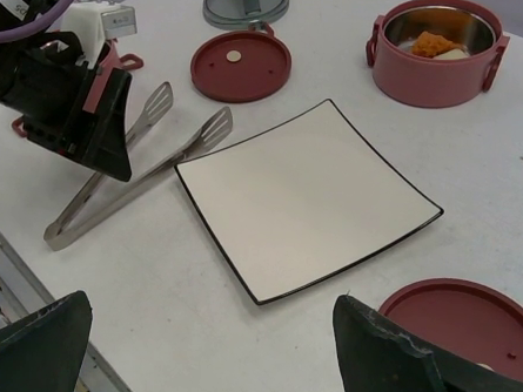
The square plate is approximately 0.214 m in width.
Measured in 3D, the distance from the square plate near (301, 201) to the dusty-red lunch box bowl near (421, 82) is 0.223 m.
